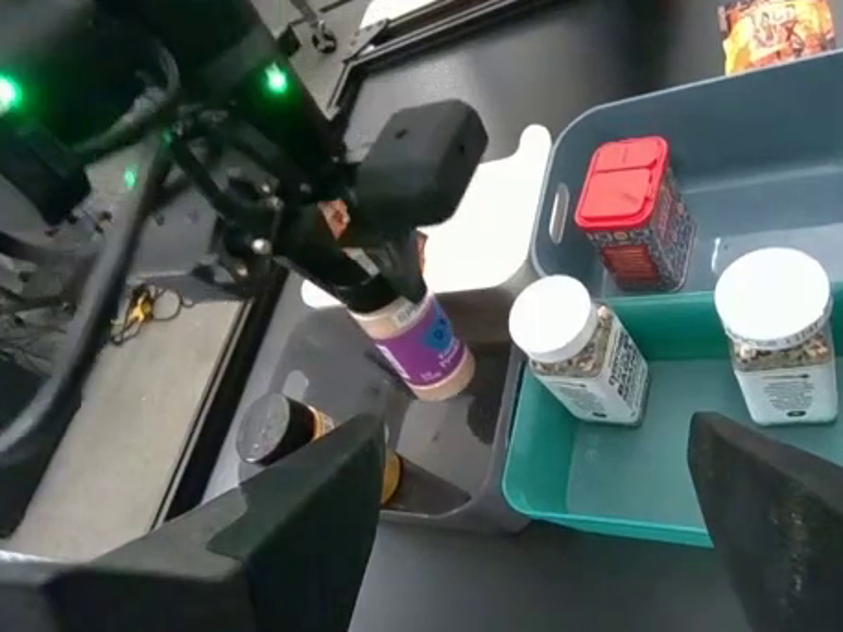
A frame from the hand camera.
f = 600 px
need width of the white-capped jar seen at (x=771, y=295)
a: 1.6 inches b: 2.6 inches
a: 1.6 inches
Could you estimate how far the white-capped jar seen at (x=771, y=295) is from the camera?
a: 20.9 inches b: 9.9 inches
b: 9.9 inches
